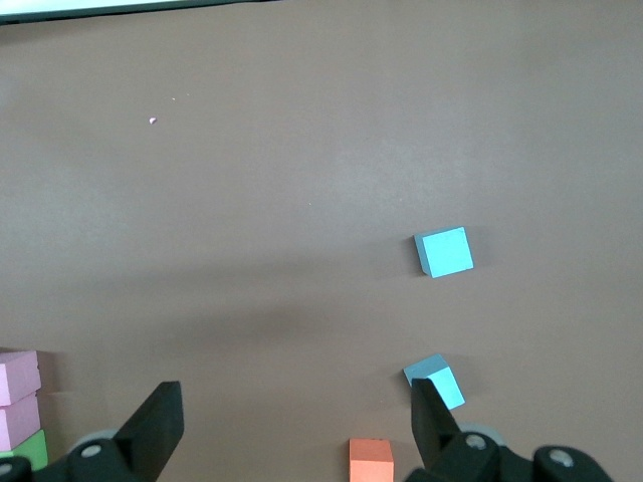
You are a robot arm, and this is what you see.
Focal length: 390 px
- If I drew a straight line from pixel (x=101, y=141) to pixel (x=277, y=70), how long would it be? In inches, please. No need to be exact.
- Straight line: 11in.
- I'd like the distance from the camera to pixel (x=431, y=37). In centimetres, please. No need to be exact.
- Approximately 57cm.
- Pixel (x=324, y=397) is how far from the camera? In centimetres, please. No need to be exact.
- Pixel (x=324, y=397) sits about 61cm away.
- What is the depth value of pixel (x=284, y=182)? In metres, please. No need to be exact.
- Maybe 0.59m.
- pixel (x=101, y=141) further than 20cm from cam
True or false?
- True
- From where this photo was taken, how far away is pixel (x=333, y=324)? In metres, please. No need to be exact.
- Around 0.60m.
